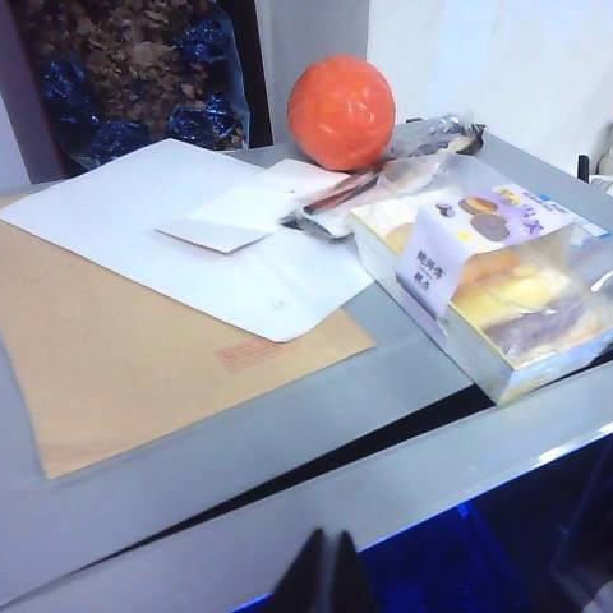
Looking from the camera, should the label 'the orange ball seen at (339,113) is on the right of the brown envelope seen at (109,345)' be rejected?
Options: yes | no
no
Tapping the brown envelope seen at (109,345) on its right side as the camera sees it: will that move the brown envelope seen at (109,345) away from the orange ball seen at (339,113)?
Options: yes | no
yes
